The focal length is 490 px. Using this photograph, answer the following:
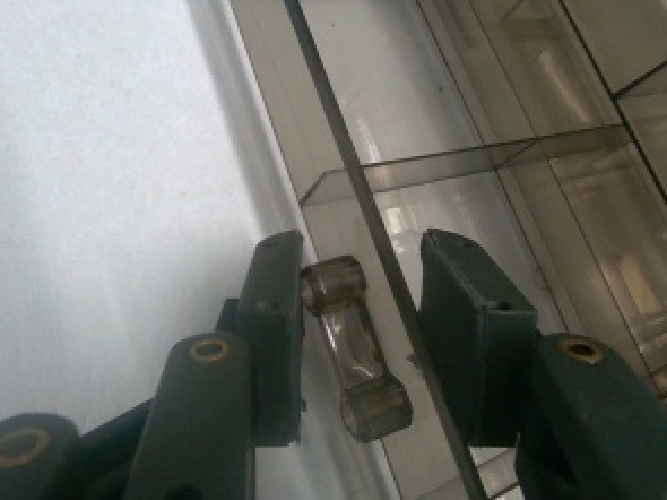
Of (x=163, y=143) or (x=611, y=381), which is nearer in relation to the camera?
(x=611, y=381)

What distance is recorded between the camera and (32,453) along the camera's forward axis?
0.052 metres

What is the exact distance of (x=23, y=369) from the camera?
0.313ft

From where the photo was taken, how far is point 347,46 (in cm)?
15.1

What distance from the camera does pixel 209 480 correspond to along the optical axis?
48 mm

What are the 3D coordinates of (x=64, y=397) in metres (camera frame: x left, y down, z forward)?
(0.054, 0.029, 0.097)

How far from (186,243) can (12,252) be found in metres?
0.036

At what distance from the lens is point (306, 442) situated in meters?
0.110

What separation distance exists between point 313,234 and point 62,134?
63 mm

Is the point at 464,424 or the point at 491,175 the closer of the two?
the point at 464,424

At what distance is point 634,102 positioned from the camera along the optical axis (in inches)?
4.81

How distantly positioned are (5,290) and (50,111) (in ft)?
0.142

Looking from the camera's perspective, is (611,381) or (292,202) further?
(292,202)

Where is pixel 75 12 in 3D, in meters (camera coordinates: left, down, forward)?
(0.066, -0.061, 0.123)

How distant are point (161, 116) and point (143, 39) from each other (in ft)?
0.077

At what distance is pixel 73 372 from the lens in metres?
0.098

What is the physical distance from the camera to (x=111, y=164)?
0.114 metres
